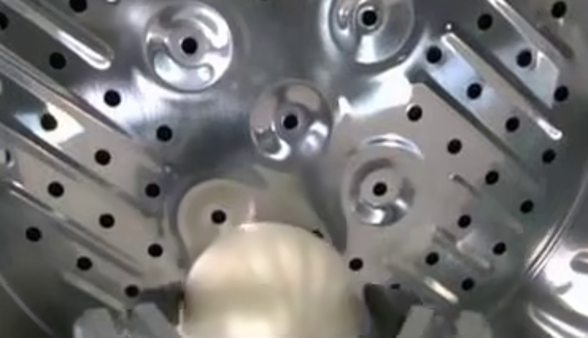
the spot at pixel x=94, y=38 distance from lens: 19 centimeters
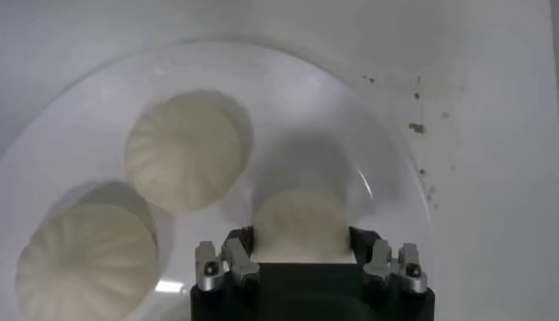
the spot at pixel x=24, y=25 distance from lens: 24 centimeters
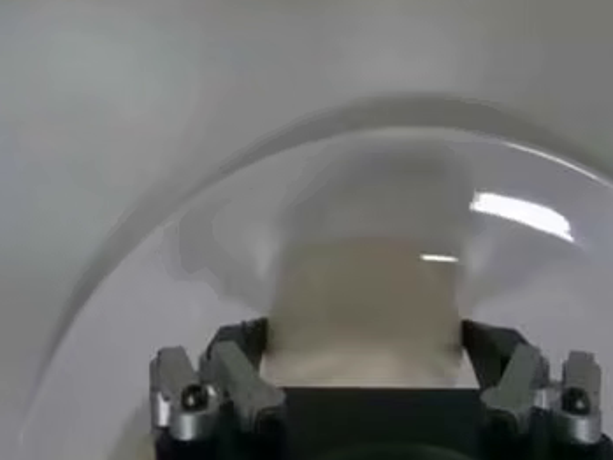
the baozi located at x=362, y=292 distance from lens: 23 centimeters
